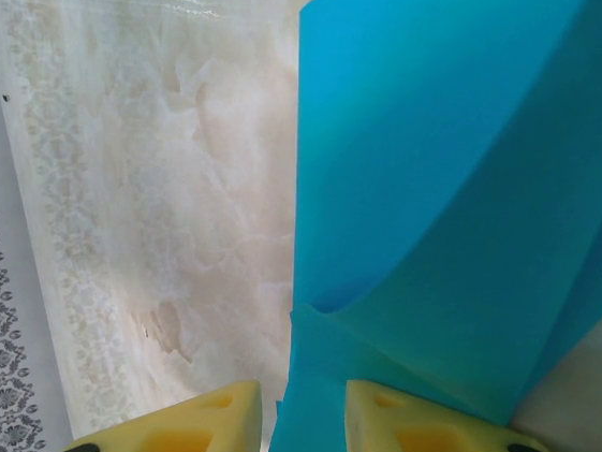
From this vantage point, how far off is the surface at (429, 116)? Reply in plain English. In camera coordinates, the surface at (429, 116) has a depth of 69mm.
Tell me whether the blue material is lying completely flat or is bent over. It is bent over, with part of it curled or folded across itself.
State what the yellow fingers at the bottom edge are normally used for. They are used for gripping and picking things up.
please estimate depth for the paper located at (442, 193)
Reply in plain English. The estimated depth of the paper located at (442, 193) from the camera is 68mm.
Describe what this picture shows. A pair of yellow gripper fingers is at the bottom of the view, by a folded or curled blue sheet lying on a pale, marbled surface with a patterned border.
